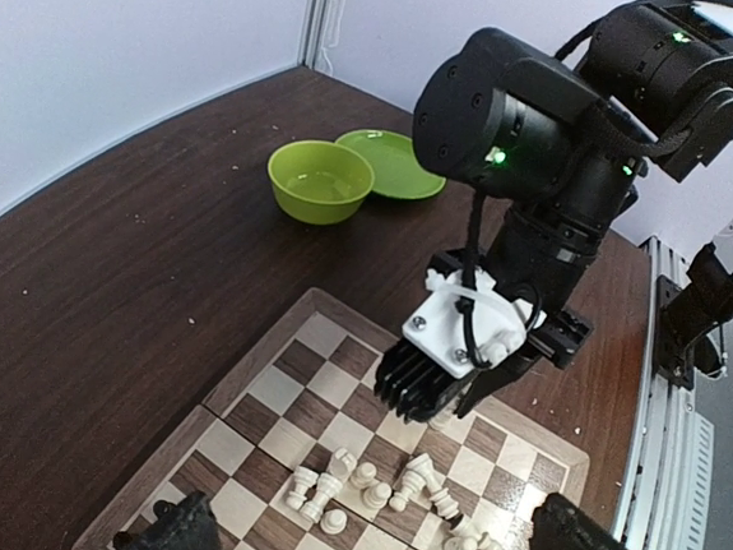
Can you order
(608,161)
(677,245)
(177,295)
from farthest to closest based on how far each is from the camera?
(677,245) → (177,295) → (608,161)

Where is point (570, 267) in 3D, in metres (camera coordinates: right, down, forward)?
(0.109, -0.005, 0.212)

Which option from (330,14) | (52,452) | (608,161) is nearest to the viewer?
(608,161)

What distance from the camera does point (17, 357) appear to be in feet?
0.92

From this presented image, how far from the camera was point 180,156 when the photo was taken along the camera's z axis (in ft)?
1.62

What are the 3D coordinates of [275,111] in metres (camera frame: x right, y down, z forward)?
(-0.136, -0.246, 0.607)

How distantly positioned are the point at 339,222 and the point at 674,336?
1.482ft

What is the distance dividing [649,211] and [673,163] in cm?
57.6

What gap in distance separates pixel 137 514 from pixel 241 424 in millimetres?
97

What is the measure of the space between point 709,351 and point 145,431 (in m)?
0.67

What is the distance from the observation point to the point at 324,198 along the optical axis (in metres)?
0.47

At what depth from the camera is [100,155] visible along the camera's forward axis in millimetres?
470

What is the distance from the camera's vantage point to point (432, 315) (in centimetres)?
20.5

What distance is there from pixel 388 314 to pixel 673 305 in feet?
1.29

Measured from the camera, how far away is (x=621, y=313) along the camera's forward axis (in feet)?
1.57

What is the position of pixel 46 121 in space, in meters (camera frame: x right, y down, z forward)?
(-0.384, -0.190, 0.399)

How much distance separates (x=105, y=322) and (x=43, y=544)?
7.60 inches

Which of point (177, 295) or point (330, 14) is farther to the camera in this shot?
point (330, 14)

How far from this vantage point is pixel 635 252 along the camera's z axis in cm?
58.7

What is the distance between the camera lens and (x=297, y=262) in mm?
419

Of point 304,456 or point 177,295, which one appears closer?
point 304,456

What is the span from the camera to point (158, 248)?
0.39 meters

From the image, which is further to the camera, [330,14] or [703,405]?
[330,14]
